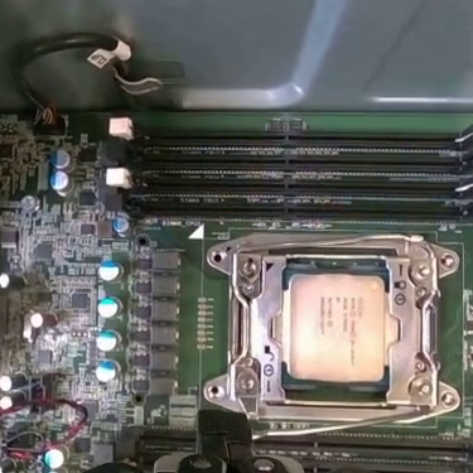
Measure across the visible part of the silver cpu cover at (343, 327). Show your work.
Real size ~ 8.0 cm
Endpoints: (229, 326), (434, 329)
Size in the image = sqrt((434 - 229)**2 + (329 - 326)**2) = 205 px
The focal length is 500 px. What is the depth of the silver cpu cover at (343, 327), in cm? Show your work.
Distance = focal length * real size / size in the image = 500 * 8.0 / 205 = 19.5 cm
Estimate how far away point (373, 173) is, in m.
0.20
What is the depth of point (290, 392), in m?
0.20
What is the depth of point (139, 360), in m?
0.21
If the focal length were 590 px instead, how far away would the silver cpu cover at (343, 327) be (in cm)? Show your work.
Distance = focal length * real size / size in the image = 590 * 8.0 / 205 = 23.0 cm
